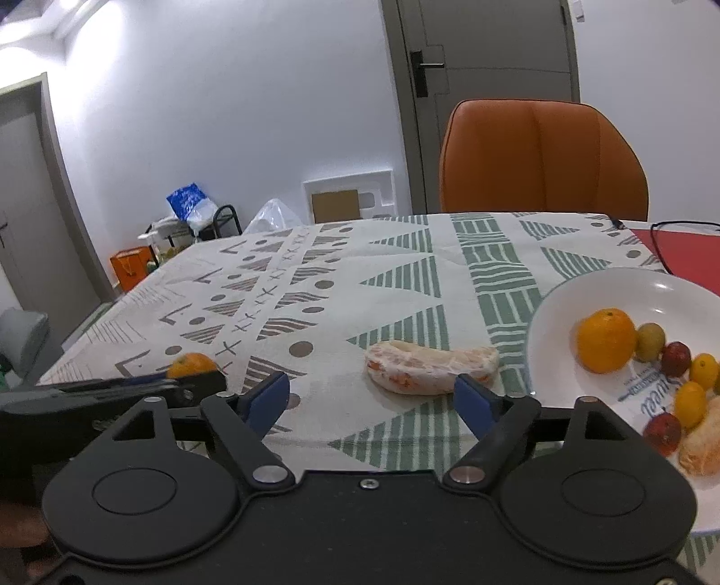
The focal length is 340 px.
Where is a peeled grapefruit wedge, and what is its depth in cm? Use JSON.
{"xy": [432, 367], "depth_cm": 19.5}
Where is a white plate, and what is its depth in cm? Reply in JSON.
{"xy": [585, 293], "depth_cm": 20.4}
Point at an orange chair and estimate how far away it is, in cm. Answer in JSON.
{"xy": [542, 158], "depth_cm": 60.6}
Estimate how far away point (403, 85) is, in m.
1.33
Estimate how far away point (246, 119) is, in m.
1.52
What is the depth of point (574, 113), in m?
0.56
